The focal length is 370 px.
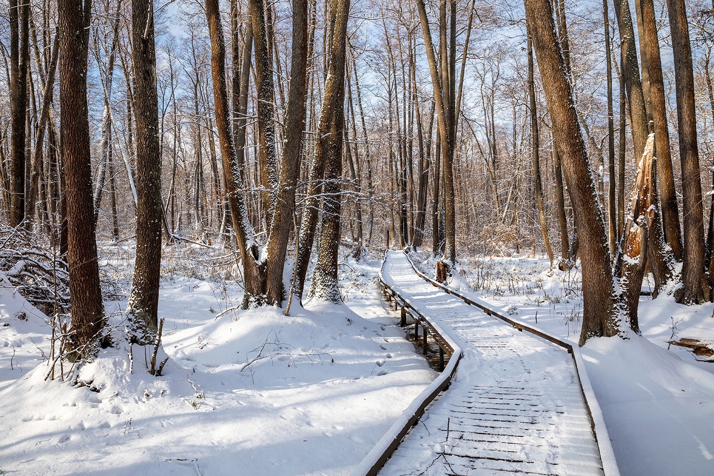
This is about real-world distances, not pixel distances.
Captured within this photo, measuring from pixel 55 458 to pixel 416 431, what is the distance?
317 centimetres

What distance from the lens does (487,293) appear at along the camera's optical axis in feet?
38.5

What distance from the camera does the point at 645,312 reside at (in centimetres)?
776

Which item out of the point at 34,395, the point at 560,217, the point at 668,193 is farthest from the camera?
the point at 560,217

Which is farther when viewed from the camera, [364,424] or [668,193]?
[668,193]

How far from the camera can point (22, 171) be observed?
29.4 feet

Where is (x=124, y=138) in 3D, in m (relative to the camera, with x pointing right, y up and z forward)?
(-9.74, 4.18, 15.66)

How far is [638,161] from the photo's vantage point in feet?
27.7

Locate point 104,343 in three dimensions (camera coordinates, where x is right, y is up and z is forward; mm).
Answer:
(-2888, -1213, 4281)

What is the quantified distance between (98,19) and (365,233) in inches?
1498

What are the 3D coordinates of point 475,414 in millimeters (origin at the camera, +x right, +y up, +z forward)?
(1270, -1898, 4012)

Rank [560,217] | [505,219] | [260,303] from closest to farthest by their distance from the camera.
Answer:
[260,303]
[560,217]
[505,219]

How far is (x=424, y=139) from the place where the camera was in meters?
35.0

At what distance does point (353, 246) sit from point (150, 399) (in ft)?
59.5

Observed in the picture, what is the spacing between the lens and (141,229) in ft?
15.4

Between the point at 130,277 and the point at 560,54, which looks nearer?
the point at 560,54

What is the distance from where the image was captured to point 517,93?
19516mm

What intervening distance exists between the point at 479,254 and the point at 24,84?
2121 centimetres

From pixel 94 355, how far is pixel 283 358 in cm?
261

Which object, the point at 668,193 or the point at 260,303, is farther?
the point at 668,193

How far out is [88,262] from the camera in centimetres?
425

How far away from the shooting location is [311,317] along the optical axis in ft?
23.3

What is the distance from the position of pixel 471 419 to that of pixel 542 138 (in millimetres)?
31037
